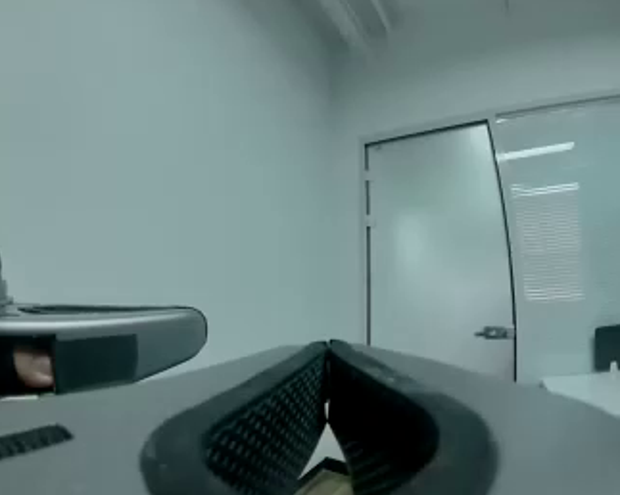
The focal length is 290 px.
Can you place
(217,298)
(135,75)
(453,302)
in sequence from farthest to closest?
(453,302) → (217,298) → (135,75)

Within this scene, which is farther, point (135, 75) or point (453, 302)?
point (453, 302)

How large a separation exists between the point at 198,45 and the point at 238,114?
0.364 metres

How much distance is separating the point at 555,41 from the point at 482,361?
211.1cm

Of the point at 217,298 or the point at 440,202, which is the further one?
the point at 440,202

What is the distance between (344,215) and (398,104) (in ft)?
2.896

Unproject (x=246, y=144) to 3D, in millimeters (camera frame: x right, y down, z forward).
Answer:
(-306, -478, 1302)

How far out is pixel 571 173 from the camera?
1224 mm

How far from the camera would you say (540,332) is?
1271mm

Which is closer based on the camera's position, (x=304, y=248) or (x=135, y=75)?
(x=135, y=75)

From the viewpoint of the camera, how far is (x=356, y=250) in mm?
1852

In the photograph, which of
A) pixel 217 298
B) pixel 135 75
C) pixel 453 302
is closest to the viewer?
pixel 135 75

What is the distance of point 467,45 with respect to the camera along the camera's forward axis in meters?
1.565

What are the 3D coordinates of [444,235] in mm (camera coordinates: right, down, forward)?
(788, -57, 1604)

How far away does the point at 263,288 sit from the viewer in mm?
1373

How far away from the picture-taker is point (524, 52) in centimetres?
135.1

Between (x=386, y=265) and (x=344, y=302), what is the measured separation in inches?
13.97

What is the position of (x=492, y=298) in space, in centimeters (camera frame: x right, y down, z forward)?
(99.0, 30.9, 143.5)

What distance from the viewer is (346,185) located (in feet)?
6.369

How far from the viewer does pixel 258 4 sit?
4.418 ft

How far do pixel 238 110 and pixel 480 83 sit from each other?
5.078 ft

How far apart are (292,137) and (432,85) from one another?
106.0 cm

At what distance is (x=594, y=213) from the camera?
3.779ft
